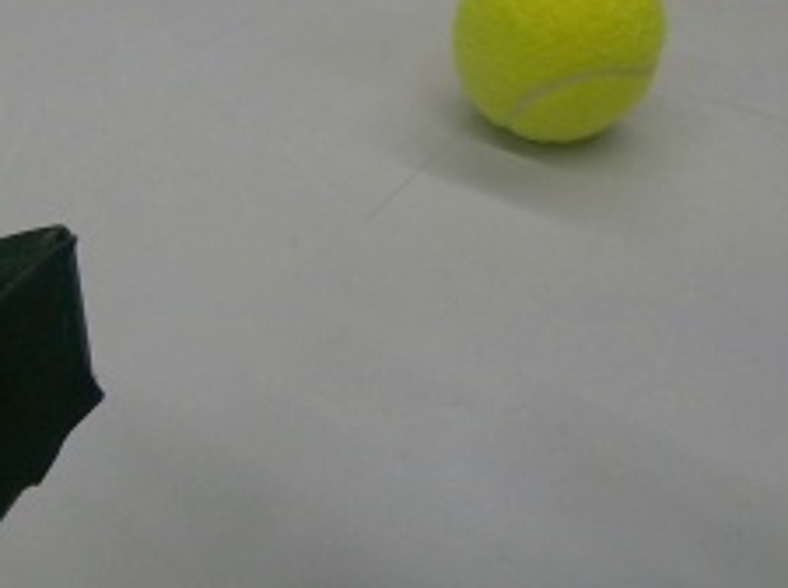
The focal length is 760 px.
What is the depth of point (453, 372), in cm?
17.7
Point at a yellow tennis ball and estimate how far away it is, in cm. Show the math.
Location: (558, 29)
Endpoints: (461, 11), (655, 59)
Size in the image = √((655 - 461)² + (59 - 11)²) = 200 px
True size ≈ 6.0 cm
Depth = focal length · true size / size in the image = 760 · 6.0 / 200 = 22.8 cm
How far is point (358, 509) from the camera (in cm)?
14.8
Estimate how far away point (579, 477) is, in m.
0.156
